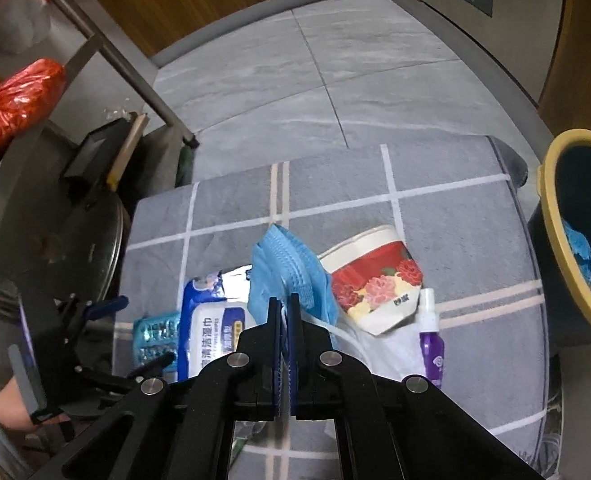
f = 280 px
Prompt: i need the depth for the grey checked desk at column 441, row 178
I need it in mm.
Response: 254 mm

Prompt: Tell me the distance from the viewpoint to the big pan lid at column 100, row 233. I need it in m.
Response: 0.400 m

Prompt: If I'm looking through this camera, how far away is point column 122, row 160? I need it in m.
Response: 0.503 m

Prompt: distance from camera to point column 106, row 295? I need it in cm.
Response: 36.1 cm

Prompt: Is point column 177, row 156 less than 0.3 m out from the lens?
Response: no

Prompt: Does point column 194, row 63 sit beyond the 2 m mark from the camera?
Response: no

